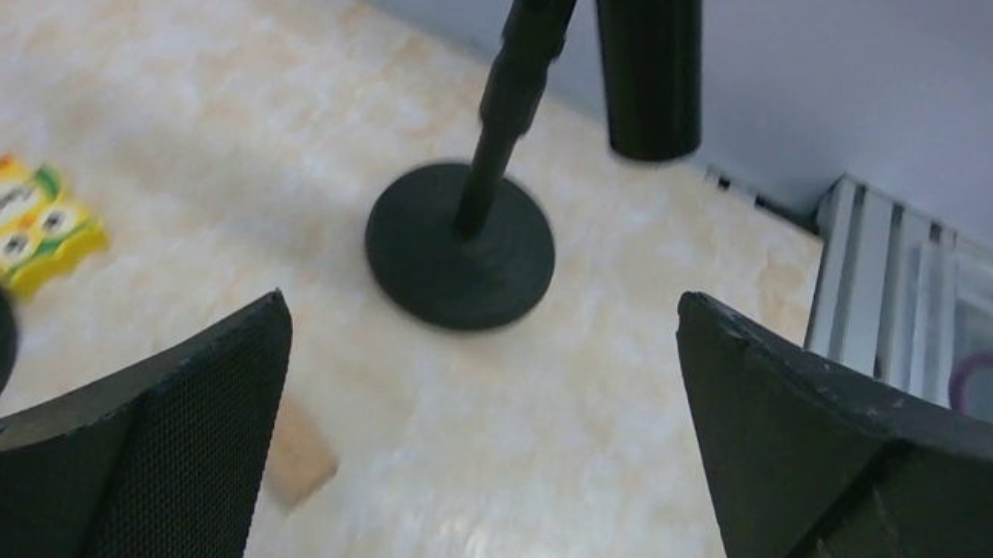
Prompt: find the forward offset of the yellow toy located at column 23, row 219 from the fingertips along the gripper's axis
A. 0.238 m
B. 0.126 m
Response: B

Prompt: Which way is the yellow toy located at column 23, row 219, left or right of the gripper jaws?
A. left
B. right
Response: A

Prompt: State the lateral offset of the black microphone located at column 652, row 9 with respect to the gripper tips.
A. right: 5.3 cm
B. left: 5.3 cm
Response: A

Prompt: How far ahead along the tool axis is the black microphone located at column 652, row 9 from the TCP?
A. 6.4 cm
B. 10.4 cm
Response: B

